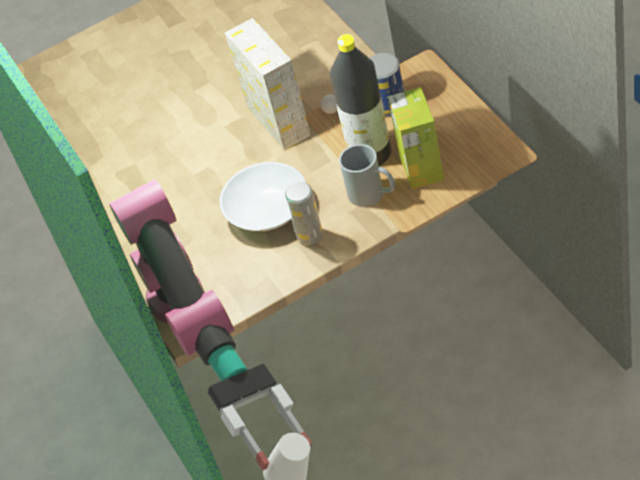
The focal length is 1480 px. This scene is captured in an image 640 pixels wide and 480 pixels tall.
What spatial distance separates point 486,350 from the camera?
3.773 meters

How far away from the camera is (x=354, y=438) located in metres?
3.675

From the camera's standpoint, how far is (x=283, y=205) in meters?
2.952

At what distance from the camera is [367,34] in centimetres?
460.5

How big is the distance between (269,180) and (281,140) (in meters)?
0.099

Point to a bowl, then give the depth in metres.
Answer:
(259, 196), 2.979 metres

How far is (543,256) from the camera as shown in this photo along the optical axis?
3.771 meters

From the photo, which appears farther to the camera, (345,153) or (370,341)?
(370,341)

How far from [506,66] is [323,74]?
454 mm

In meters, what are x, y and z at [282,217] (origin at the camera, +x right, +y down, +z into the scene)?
(-0.074, -0.045, 2.932)

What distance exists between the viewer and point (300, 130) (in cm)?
304.1

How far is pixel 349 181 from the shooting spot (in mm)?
2869

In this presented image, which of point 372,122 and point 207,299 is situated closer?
point 207,299

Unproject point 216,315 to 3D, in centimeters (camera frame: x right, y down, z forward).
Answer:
(-17.8, 13.0, 254.0)

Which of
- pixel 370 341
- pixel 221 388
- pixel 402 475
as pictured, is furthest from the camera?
pixel 370 341

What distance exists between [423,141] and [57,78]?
94.4cm

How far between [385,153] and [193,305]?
617 millimetres

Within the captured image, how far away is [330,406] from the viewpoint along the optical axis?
374.8 cm

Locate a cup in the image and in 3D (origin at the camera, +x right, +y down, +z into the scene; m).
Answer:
(289, 459), at (-0.049, 0.355, 2.392)
